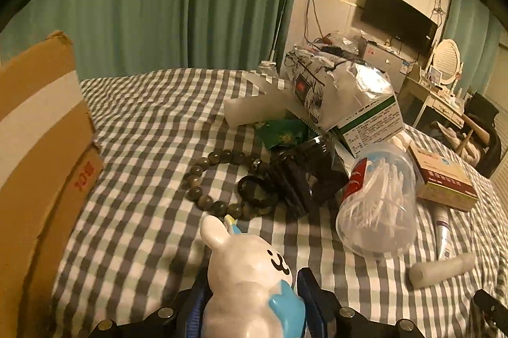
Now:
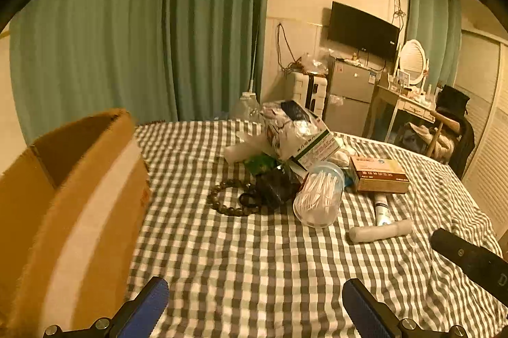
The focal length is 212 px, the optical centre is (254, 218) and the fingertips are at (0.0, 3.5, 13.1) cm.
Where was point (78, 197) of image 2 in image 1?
out of view
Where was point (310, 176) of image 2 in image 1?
[366, 165]
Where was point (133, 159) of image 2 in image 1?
[63, 107]
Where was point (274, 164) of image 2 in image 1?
[304, 134]
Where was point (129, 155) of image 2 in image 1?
[54, 99]
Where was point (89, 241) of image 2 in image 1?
out of view
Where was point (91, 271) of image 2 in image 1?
out of view
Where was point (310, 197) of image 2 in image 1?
[367, 202]
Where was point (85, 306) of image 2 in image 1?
out of view
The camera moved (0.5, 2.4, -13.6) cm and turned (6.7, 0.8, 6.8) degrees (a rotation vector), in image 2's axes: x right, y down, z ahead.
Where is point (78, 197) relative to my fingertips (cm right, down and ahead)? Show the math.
In image 1: out of view, so can't triangulate
Depth by eye: about 12.0 cm
Right of the camera: about -13.5 cm
Down from the camera: about -1.7 cm
Offset = (right, down, depth) - fingertips = (-13.5, -1.7, 12.0) - (0.0, 3.5, 13.1) = (-13.5, -5.2, -1.1) cm
Is that point where the fingertips would close? no
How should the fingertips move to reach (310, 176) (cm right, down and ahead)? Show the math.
In image 1: (366, 165)
Lens distortion: too large to triangulate
Depth by eye: about 28.1 cm
Right of the camera: about 7.7 cm
Down from the camera: about -5.9 cm
Offset = (right, down, depth) - fingertips = (7.7, -5.9, 28.1) - (0.0, 3.5, 13.1) = (7.7, -9.4, 15.0) cm
Is that point where the fingertips would close? no
